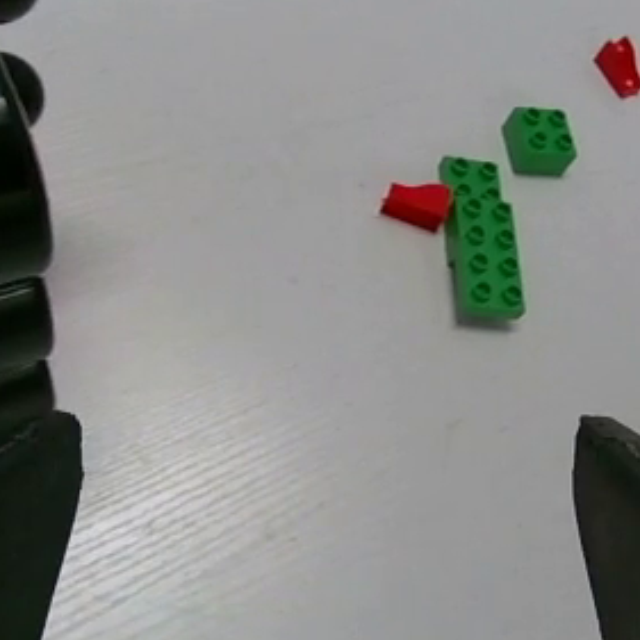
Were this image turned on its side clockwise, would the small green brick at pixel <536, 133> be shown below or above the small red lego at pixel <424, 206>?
below
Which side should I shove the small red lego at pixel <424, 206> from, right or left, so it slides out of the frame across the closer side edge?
left
